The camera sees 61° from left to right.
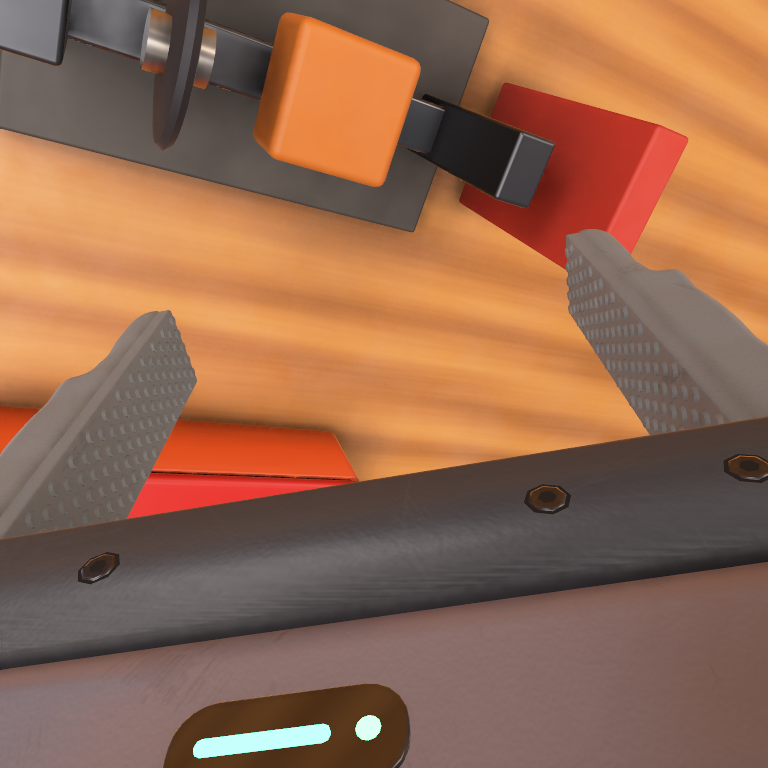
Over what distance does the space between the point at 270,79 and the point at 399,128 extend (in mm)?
53

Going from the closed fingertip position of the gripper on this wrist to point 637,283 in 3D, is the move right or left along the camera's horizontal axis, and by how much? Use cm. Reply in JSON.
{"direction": "right", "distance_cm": 5.7}

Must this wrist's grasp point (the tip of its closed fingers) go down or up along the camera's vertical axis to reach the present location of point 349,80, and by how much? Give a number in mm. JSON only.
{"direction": "up", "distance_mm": 91}

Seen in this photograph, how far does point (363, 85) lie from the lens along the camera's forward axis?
0.241 meters

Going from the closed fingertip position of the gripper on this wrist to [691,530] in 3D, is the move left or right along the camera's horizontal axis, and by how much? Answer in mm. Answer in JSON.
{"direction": "right", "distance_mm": 33}

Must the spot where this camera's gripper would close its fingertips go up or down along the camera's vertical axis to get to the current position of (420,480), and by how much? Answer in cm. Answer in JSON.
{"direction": "down", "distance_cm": 3.2}

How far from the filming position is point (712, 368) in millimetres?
103

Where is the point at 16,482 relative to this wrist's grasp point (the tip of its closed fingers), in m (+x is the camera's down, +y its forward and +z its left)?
(0.038, -0.071, 0.061)

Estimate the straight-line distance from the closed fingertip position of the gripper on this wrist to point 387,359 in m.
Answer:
0.261

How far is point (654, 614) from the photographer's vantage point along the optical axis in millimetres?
53

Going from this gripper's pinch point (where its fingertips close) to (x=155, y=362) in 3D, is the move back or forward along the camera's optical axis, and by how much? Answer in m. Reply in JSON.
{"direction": "back", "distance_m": 0.018}

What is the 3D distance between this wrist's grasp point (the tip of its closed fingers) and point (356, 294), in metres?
0.229

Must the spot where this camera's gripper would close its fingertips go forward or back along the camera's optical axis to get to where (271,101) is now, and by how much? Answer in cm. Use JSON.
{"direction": "forward", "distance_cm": 6.2}

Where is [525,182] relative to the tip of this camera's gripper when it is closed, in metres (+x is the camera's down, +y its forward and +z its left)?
(-0.068, 0.099, -0.066)

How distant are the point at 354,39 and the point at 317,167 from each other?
4.7cm

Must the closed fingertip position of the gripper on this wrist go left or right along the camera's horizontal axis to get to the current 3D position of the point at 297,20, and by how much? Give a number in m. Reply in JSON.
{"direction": "left", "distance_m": 0.027}

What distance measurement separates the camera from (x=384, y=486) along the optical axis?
7.6 centimetres

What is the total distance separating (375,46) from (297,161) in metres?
0.050

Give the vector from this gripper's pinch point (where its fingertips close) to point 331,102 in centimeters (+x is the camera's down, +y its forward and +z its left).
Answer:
(-8.4, 5.6, 1.6)

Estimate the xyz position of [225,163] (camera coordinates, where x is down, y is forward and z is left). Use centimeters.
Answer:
(-11.3, 33.1, 8.1)
